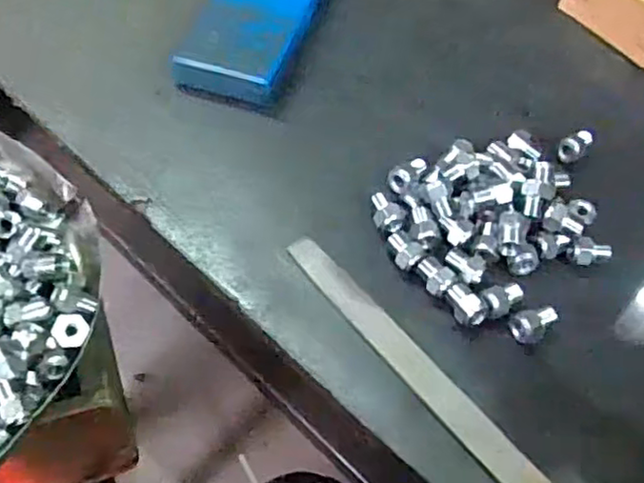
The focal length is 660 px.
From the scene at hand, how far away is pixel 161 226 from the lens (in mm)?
514

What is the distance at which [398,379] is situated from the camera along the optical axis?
0.442 metres

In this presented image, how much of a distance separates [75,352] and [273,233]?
16.5cm

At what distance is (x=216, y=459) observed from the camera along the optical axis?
0.991 m

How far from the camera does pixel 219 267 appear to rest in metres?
0.494

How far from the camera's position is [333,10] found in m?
0.674

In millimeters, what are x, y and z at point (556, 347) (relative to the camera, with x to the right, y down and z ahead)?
(164, 74, 455)

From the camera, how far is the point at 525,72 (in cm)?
65.5

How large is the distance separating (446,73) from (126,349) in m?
0.678

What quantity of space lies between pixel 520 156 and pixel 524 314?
0.147 m

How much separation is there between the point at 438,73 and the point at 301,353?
0.319 m

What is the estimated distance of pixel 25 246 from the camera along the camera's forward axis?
512 millimetres

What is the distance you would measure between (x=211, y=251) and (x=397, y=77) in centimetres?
25.5

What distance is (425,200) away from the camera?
1.666 ft

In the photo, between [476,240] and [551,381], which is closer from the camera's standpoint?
[551,381]

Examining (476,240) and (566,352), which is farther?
(476,240)

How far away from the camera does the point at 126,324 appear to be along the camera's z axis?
1.059 meters

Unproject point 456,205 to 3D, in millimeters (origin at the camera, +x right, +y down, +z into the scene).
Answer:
(104, -27, 505)

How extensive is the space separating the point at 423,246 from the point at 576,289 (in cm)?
11.4

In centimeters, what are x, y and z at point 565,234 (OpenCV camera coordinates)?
(18.4, -0.4, 49.5)
